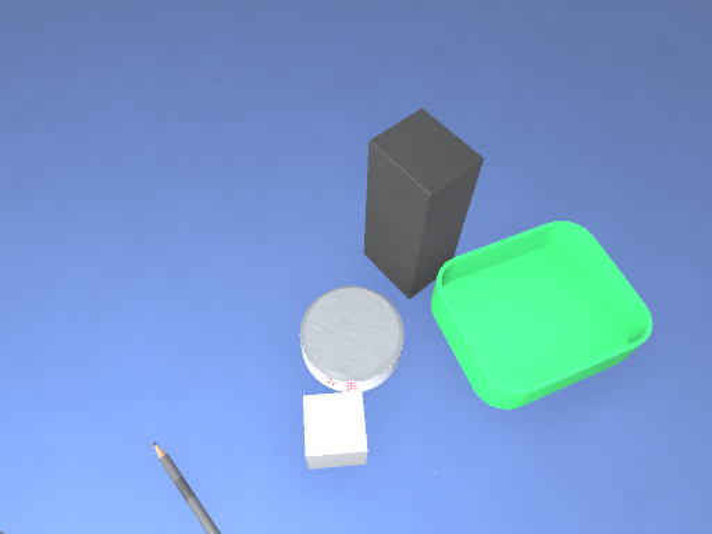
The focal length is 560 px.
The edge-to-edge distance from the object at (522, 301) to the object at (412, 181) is 0.6 centimetres.
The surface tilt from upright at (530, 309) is 90°.
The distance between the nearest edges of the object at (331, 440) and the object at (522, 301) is 9.3 centimetres.
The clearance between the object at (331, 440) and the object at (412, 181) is 10.8 centimetres.
